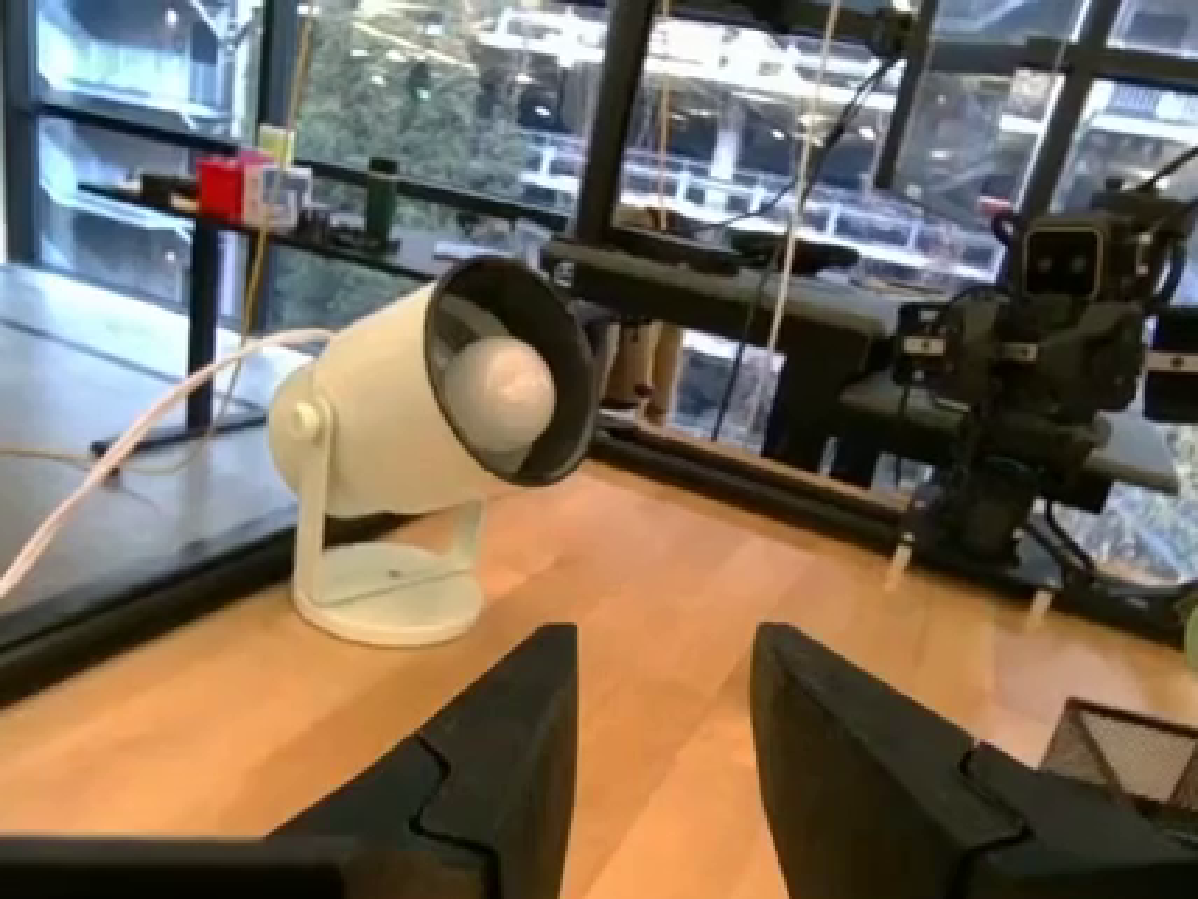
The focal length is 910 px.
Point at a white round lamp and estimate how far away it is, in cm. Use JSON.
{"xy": [438, 415], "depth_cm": 39.1}
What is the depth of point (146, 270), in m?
3.648
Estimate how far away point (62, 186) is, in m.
3.672
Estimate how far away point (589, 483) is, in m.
0.740
